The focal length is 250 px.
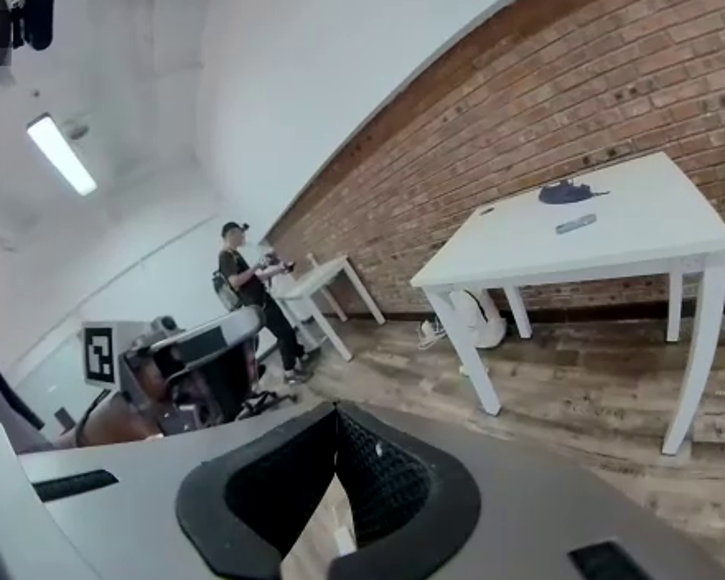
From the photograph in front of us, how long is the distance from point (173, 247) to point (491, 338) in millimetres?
3535

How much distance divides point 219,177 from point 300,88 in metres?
2.106

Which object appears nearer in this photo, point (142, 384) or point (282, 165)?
point (142, 384)

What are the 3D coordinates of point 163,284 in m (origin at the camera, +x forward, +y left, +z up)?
(2.591, 2.524, 0.055)

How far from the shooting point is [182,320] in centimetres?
268.6

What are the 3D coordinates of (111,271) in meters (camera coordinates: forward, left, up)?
(2.227, 3.161, 0.214)

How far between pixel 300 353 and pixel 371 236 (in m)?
1.402

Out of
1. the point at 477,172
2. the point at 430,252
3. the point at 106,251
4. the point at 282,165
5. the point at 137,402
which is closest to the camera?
the point at 137,402

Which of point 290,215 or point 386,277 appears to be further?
point 290,215

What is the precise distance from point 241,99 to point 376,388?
7.820 feet

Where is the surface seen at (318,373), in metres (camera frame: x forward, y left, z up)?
(2.162, 0.383, -0.755)

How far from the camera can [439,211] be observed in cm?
130.4

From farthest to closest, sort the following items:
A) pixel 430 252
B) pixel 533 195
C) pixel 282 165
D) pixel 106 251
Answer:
pixel 106 251
pixel 282 165
pixel 430 252
pixel 533 195

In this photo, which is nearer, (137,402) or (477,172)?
(137,402)

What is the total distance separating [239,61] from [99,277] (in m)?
3.026

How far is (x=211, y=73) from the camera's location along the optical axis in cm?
149.6

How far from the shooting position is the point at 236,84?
1430mm

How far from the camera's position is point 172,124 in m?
2.022

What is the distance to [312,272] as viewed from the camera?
2564 mm

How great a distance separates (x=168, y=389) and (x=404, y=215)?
4.828 ft

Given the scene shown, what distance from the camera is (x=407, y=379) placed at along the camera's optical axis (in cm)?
149.9

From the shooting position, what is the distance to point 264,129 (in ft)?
5.186

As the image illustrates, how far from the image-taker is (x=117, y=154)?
5.968 feet
